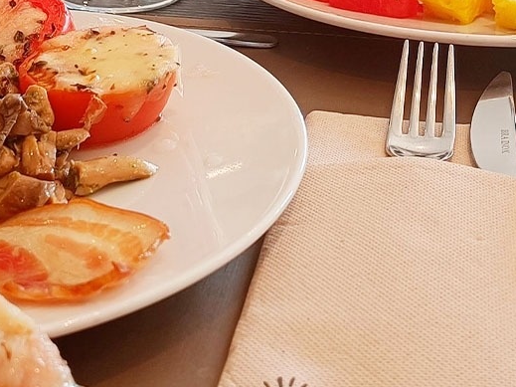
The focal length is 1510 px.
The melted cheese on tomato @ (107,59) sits 57.6 centimeters from the camera.
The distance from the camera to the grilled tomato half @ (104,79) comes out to 56.0 centimeters.
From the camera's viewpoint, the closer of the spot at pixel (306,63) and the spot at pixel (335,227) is the spot at pixel (335,227).
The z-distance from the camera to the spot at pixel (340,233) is 52.6 centimeters.
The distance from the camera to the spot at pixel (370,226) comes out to 52.7 centimeters.
